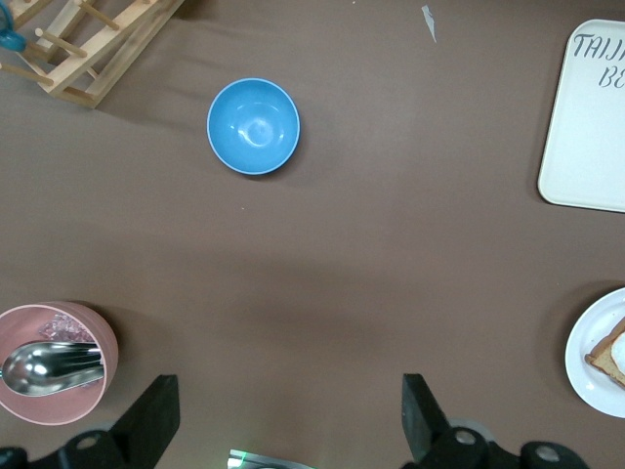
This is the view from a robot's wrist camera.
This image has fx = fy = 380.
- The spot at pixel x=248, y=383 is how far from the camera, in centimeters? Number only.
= 65.8
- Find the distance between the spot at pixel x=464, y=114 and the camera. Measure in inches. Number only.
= 22.6
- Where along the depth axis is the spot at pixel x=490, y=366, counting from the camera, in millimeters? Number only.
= 631
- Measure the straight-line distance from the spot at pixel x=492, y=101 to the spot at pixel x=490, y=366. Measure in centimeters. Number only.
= 42.9
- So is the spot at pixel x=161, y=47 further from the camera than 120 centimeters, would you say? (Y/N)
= N
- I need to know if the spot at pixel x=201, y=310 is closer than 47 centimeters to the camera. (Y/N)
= N
